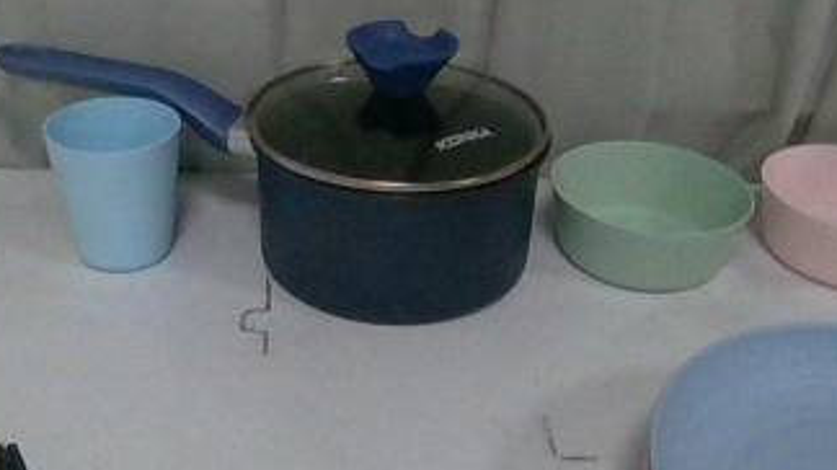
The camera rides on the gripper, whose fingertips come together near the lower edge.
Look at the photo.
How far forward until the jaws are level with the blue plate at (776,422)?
29.3 centimeters
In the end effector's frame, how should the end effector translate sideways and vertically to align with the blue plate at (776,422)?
19.7 centimeters to the right, 24.4 centimeters down
